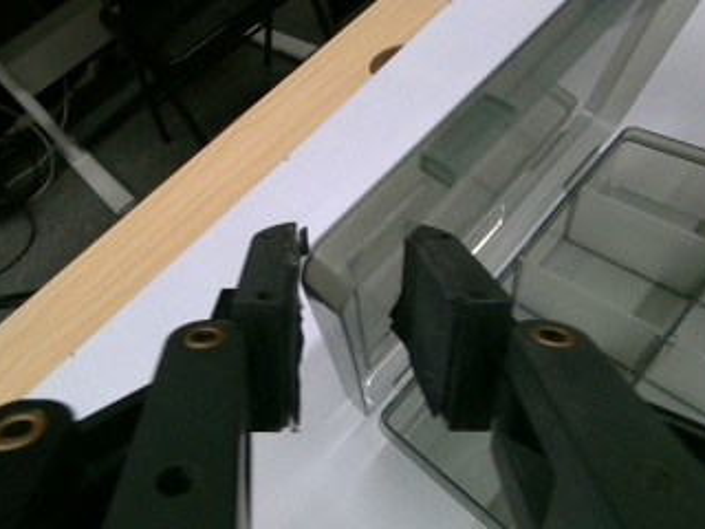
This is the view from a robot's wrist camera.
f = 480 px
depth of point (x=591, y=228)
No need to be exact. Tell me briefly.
Approximately 250 mm.
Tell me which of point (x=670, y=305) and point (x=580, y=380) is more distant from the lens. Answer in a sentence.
It's point (x=670, y=305).
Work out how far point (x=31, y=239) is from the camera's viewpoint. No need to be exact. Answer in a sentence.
The depth is 1357 mm.
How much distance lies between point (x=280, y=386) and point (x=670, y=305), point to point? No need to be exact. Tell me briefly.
229 mm
